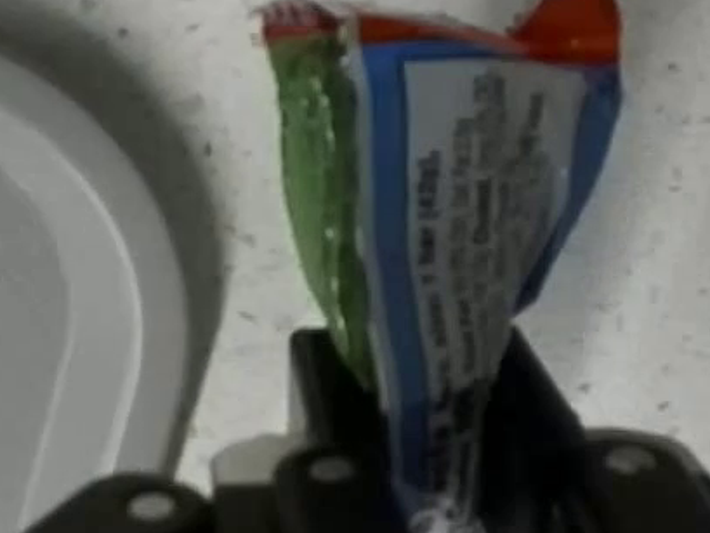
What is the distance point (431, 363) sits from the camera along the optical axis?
0.15m

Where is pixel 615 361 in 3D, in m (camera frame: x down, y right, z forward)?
(0.020, 0.052, 0.271)

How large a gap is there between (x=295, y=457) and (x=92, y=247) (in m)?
0.11

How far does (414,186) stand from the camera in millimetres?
140

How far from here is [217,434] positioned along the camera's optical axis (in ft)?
0.83

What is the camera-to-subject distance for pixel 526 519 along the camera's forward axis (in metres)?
0.14

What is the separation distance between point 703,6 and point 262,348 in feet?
0.35

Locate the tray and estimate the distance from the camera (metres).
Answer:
[118,306], 0.227 metres

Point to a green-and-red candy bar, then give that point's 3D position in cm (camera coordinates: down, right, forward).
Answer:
(445, 132), at (-1.4, 0.9, 14.0)

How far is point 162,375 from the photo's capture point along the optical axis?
0.23 meters

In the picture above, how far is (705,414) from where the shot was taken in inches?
11.02

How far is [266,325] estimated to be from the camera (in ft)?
0.82

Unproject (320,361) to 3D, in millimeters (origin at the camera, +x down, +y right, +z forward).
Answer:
(12, -5, 156)

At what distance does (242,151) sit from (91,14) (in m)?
0.04

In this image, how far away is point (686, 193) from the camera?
10.32 inches
